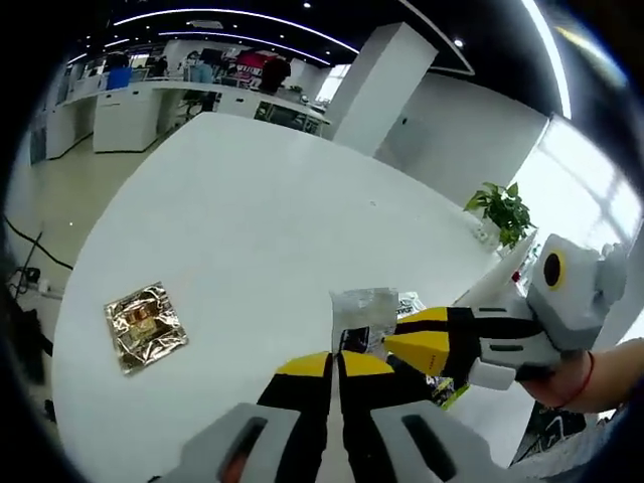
Distance of the spot at pixel (x=266, y=243) from the lens?
A. 434 mm B. 227 mm

B. 227 mm

Out of the spot at pixel (x=298, y=208) and the spot at pixel (x=387, y=139), which one is the farther away?
A. the spot at pixel (x=298, y=208) B. the spot at pixel (x=387, y=139)

B. the spot at pixel (x=387, y=139)

What's the z-distance of the spot at pixel (x=355, y=239) from the camera?
A. 315 mm B. 515 mm

A. 315 mm

Report the depth value at the spot at pixel (x=404, y=355).
A. 182 mm B. 269 mm C. 399 mm D. 123 mm

D. 123 mm

Range to the spot at pixel (x=182, y=178)?
A. 121 mm B. 465 mm C. 237 mm

C. 237 mm

quick q: the spot at pixel (x=476, y=176) under 5000 mm from the cam?
A. No B. Yes

B. Yes

